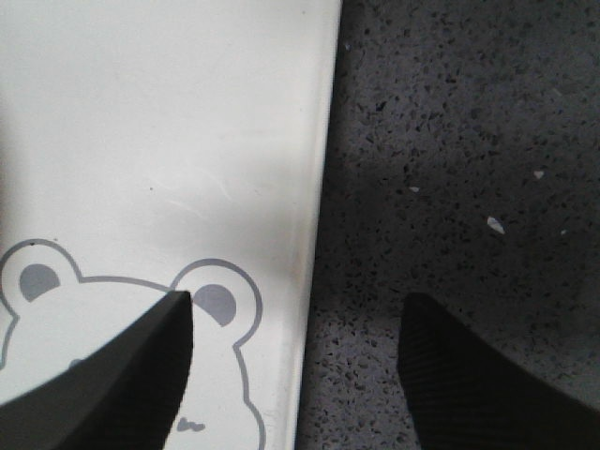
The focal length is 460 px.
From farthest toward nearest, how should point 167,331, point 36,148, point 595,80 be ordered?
point 36,148 → point 595,80 → point 167,331

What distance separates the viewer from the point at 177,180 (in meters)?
0.18

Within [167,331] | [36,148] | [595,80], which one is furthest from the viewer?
[36,148]

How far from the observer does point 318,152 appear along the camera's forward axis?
163mm

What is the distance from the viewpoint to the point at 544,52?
0.16 metres

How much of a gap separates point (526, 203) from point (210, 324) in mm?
125

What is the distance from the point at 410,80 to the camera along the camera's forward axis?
6.49 inches

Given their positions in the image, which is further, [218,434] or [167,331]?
[218,434]

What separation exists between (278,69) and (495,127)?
78 millimetres

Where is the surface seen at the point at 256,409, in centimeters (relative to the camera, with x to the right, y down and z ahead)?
(-1.7, 7.8, 18.3)

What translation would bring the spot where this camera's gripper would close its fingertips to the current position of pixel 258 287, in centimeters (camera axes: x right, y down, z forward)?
(-1.6, -0.1, 5.7)

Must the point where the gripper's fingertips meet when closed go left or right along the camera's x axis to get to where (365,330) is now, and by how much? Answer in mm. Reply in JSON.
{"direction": "right", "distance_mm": 25}

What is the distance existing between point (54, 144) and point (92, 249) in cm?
4.3

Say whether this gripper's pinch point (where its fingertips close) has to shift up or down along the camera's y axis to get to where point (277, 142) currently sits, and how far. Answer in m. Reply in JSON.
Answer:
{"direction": "up", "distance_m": 0.055}

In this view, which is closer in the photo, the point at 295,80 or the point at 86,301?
the point at 295,80

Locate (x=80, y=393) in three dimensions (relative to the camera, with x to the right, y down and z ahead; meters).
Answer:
(-0.034, 0.028, 0.071)

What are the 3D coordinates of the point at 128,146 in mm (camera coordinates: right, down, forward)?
(-65, -24, 176)

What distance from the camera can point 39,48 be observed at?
0.17m

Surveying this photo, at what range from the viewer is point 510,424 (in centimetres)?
6.6

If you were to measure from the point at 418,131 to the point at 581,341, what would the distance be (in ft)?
0.31

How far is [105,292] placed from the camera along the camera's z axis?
184 millimetres

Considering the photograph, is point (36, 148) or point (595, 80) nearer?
point (595, 80)

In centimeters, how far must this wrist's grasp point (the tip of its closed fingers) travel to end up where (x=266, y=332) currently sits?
6.2

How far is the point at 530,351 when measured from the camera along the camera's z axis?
0.17 meters

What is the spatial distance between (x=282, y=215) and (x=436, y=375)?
9.0 centimetres

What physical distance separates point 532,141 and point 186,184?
0.12 m

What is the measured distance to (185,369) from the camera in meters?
0.11
